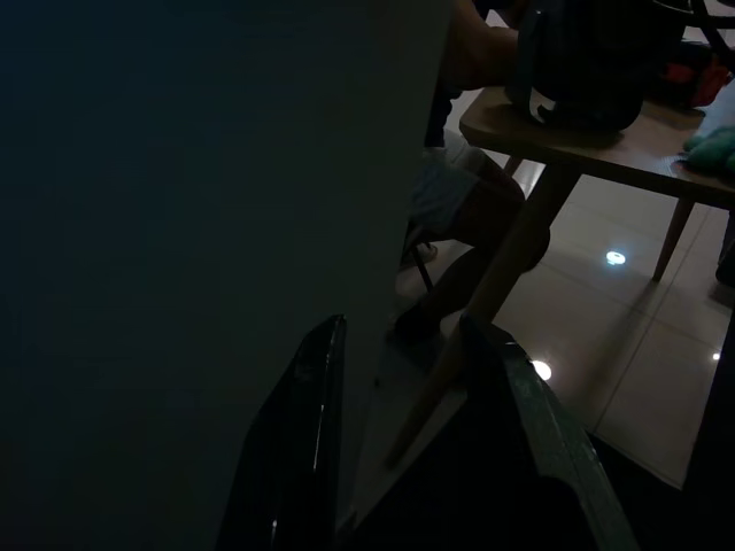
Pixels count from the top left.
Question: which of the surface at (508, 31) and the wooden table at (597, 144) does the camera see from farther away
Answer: the surface at (508, 31)

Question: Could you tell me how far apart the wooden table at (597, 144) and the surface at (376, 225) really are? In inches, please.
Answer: 12.4 in

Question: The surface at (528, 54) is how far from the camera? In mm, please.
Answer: 559 mm

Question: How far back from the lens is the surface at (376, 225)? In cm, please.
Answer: 41.6 cm

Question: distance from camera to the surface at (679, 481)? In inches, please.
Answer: 42.6 in

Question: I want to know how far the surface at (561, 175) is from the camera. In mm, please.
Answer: 596 mm

